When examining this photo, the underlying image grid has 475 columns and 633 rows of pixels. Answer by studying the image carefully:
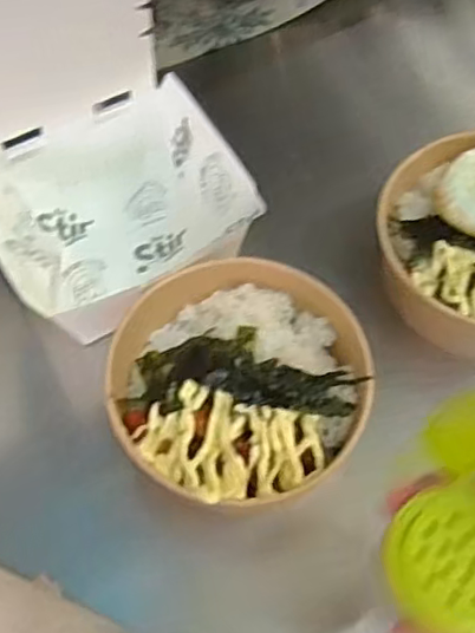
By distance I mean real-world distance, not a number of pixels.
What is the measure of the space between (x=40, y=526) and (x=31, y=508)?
14mm

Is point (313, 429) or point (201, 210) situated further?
point (201, 210)

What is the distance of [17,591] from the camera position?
382 mm

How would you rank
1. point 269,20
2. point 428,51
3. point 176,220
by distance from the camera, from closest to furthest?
point 176,220 → point 269,20 → point 428,51

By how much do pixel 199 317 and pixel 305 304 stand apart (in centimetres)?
6.5

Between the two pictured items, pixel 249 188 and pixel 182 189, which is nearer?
pixel 249 188

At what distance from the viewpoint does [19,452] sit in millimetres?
511

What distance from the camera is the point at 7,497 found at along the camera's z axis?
1.638 ft

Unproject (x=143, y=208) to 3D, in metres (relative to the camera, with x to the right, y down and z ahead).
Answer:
(-0.066, -0.077, 0.515)

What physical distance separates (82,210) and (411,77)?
40.8cm

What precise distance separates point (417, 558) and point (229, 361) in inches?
6.71

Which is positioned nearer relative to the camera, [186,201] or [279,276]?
[279,276]

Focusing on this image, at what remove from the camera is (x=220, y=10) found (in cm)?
61.6

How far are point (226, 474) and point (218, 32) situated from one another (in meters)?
0.38

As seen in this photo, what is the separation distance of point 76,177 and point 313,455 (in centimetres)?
26.2

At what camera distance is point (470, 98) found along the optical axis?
0.73 metres

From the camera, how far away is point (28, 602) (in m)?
0.38

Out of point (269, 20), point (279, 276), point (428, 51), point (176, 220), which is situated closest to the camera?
point (279, 276)

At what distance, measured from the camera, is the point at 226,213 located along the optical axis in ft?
1.48

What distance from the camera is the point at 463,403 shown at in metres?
0.26

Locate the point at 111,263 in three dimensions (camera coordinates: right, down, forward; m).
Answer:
(-0.085, -0.036, 0.493)

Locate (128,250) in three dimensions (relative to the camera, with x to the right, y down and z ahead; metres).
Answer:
(-0.074, -0.045, 0.496)

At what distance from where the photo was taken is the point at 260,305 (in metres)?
0.44
